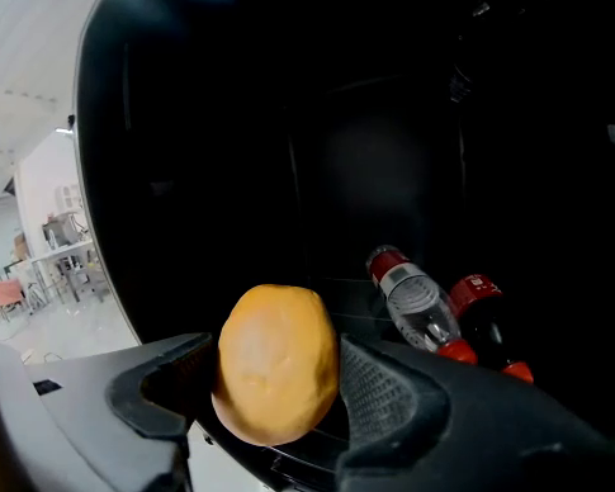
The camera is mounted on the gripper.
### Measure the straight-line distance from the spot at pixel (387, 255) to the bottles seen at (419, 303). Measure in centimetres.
9.7 cm

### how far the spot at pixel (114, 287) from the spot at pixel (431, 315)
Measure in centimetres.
30.2 cm

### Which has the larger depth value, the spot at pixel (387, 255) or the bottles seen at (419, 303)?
the spot at pixel (387, 255)

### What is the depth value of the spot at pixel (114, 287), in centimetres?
10.3 cm

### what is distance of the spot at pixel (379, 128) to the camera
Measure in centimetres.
27.9 cm

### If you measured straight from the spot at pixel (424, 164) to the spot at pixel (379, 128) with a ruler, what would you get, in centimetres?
8.9 cm

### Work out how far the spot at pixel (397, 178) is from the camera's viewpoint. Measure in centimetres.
29.7 cm

